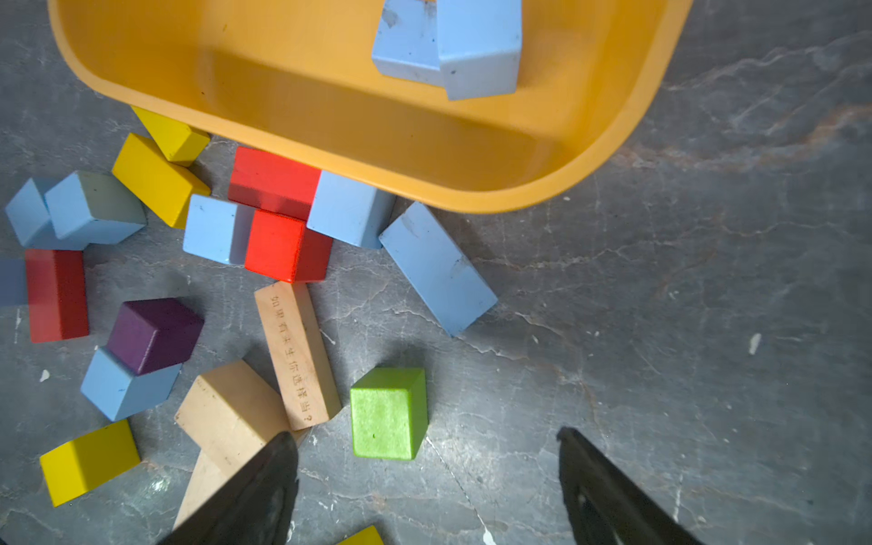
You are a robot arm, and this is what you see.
Along the tool axis, the long blue building block at (349,214) sits beyond the tool tip by 7.5cm.
Along the camera's viewing axis, the pale blue block at (122,394) is 17.2cm out.
From the fingertips, the distance to the yellow tub at (261,71) comes to 20.6cm.
From the end effector fingertips to the green block at (388,394) it is 4.6cm.
Per the wrist feed, pointing the jaws at the long blue building block at (349,214) needs a move up.
The lateral shift required before the jaws line up with the long blue building block at (349,214) is 3.7cm left.
The left/right gap between the gripper fingers and the pale blue block at (122,394) measures 17.2cm left.
